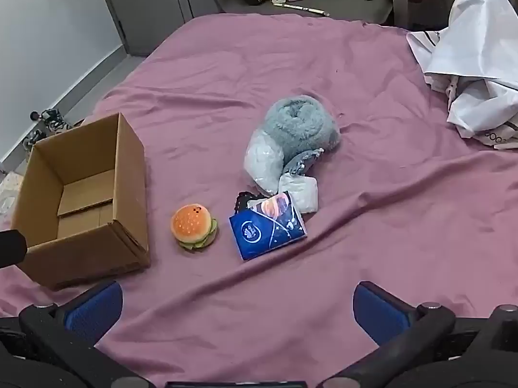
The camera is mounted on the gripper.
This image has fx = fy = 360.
Question: If the image were mistakenly rotated 180 degrees, which side of centre would the cardboard box at pixel x=80, y=210 land on, left or right?
Answer: right

Question: Tapping the cardboard box at pixel x=80, y=210 on its right edge sends it which way, away from the centre or toward the centre of the image?
Answer: away from the centre

